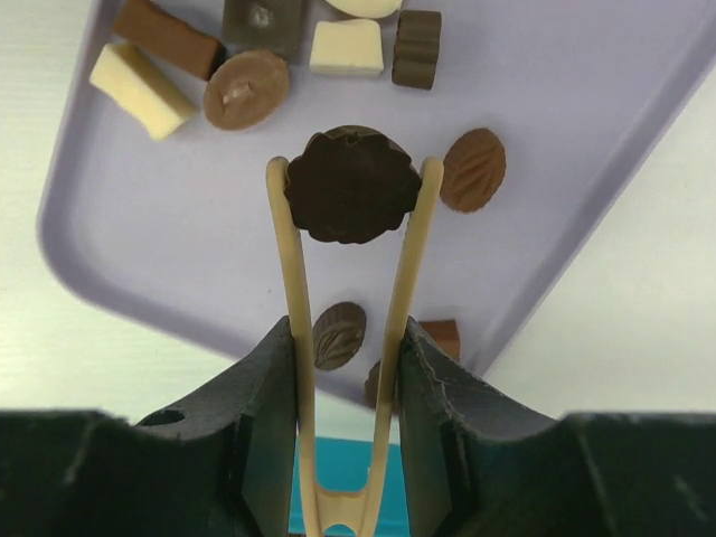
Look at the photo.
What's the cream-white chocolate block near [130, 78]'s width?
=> 2.0 cm
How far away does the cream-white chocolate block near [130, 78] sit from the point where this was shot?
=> 17.5 cm
